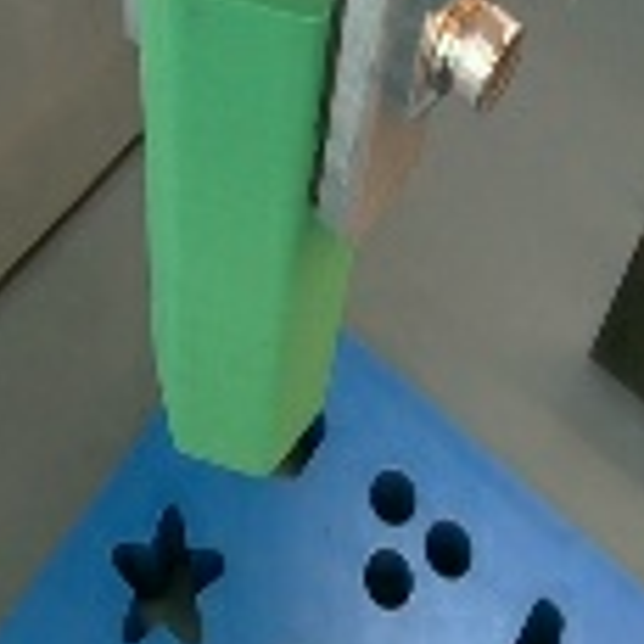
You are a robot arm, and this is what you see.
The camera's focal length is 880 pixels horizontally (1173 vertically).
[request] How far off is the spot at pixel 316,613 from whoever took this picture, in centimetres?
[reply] roughly 34.6 centimetres
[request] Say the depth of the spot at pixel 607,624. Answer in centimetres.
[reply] roughly 35.3 centimetres
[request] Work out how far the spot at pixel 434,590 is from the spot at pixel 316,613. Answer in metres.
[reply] roughly 0.046 metres
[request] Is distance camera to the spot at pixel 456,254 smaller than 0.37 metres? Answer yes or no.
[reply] no
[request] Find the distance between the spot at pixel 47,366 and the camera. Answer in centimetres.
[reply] roughly 43.9 centimetres
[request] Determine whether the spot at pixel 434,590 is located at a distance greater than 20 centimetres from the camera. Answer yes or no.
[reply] yes
